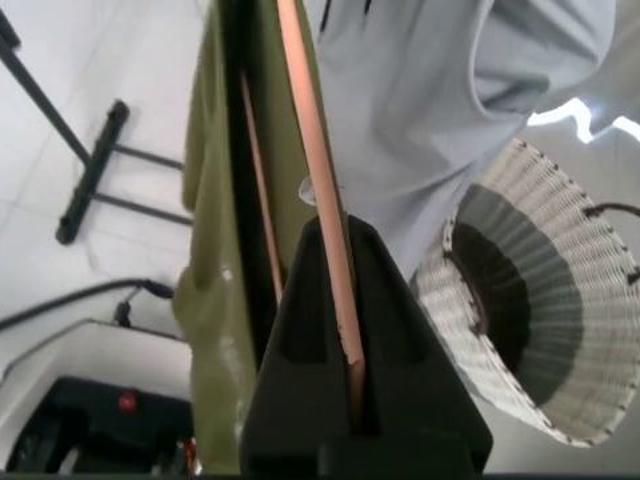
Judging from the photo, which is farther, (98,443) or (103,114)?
(103,114)

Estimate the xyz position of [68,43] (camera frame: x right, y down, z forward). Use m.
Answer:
(-0.706, -0.553, 1.168)

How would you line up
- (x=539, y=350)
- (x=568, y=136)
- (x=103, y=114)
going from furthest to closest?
(x=568, y=136), (x=103, y=114), (x=539, y=350)

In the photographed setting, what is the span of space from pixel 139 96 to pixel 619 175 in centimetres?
151.7

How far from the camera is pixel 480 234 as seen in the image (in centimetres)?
106.3

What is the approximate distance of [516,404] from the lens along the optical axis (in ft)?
2.325

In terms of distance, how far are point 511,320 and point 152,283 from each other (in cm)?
87.8

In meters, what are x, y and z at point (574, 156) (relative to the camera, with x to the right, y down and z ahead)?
(0.823, -0.271, 1.427)

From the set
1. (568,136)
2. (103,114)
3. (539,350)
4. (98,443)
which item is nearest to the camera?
(98,443)

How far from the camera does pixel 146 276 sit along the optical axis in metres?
1.045

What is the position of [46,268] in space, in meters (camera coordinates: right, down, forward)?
(-0.661, 0.069, 1.005)

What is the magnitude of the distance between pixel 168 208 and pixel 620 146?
145.5 cm

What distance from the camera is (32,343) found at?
95.4 centimetres

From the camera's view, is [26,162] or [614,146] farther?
[614,146]

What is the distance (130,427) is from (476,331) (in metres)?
0.610

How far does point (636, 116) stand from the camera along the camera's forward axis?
1405 millimetres

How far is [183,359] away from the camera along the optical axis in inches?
30.69

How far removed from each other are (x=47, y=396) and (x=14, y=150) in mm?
683

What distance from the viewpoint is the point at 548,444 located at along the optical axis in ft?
3.724

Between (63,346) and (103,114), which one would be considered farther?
(103,114)

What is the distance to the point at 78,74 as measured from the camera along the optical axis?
1.150m

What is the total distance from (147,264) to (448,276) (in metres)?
0.724

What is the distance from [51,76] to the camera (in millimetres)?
1132
